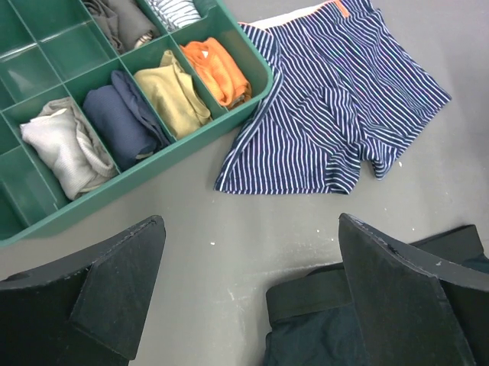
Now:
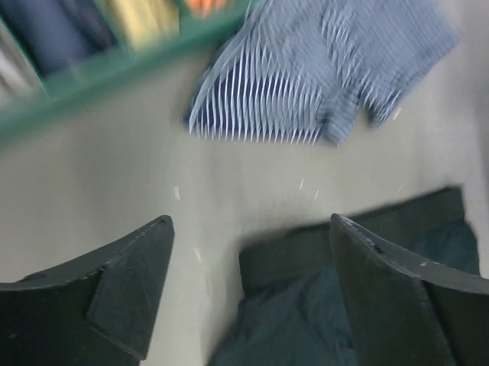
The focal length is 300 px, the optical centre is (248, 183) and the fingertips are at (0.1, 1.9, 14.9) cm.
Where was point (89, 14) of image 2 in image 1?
[148, 117]
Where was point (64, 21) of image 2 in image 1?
[133, 125]
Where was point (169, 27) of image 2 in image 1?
[203, 117]
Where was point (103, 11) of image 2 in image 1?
[157, 115]
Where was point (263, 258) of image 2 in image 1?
[285, 294]
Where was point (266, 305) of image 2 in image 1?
[290, 337]
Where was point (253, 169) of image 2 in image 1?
[275, 221]
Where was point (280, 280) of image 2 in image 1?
[301, 314]
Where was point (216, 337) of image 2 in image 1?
out of view
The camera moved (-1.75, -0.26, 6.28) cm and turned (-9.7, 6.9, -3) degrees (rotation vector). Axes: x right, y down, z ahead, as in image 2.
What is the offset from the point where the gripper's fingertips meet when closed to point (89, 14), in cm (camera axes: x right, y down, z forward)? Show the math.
Same point in image 1: (148, 117)
Lens distortion: too large to triangulate
Depth ≈ 21.4 cm
Right of the camera ≈ -11.6 cm
Down from the camera ≈ -12.3 cm
Offset = (right, down, depth) − fingertips = (-11.6, -12.3, 21.4) − (0.1, 1.9, 14.9) = (-11.7, -14.2, 6.5) cm
Between the fingers? no
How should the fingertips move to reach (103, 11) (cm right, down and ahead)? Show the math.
Same point in image 1: (157, 115)
Lens distortion: small, but the parallax is too slight for a reliable depth
Depth ≈ 21.9 cm
Right of the camera ≈ -10.8 cm
Down from the camera ≈ -12.8 cm
Offset = (right, down, depth) − fingertips = (-10.8, -12.8, 21.9) − (0.1, 1.9, 14.9) = (-10.9, -14.7, 7.0) cm
Between the fingers? no
